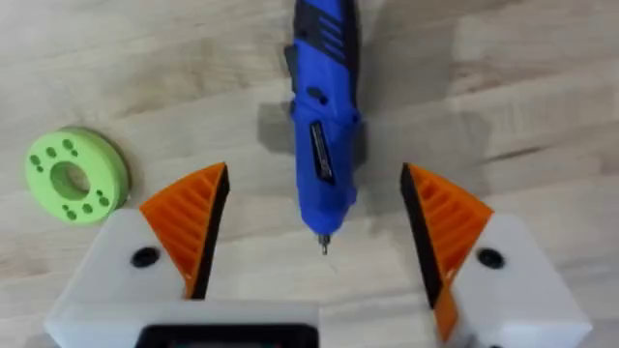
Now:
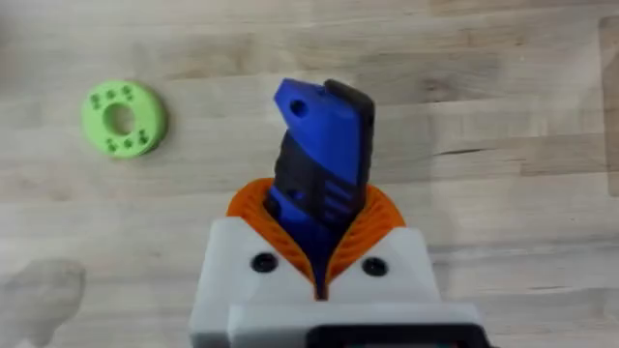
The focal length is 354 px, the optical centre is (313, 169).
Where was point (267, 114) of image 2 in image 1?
[247, 143]
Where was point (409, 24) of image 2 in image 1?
out of view
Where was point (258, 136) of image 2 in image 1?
[243, 171]
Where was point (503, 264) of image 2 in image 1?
[584, 285]
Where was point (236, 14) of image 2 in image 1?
[181, 18]
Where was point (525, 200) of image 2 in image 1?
[611, 203]
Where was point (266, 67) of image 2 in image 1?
[235, 82]
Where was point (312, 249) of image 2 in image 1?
moved
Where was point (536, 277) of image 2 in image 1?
out of view
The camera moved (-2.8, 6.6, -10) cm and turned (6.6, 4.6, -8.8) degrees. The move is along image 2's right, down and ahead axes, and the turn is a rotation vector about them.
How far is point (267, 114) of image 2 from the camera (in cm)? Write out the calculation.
Match in image 1: (247, 143)
Lens distortion: small
Without the rotation = (247, 143) rotated by (-6.6, -4.6, 8.8) degrees = (219, 171)
Shift in y = 171 − 114 = 57 px
Pixels from centre = 171 − 169 = 2 px
Depth = (focal length × move down − pixels from centre × move ahead) ÷ shift = (354 × 6.6 − 2 × (-10)) ÷ 57 = (2336.4 − (-20)) ÷ 57 = 2356.4 ÷ 57 = 41.3 cm
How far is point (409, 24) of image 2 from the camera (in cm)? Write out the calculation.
Match in image 1: out of view, so can't triangulate
Estimated depth ≈ 38.9 cm
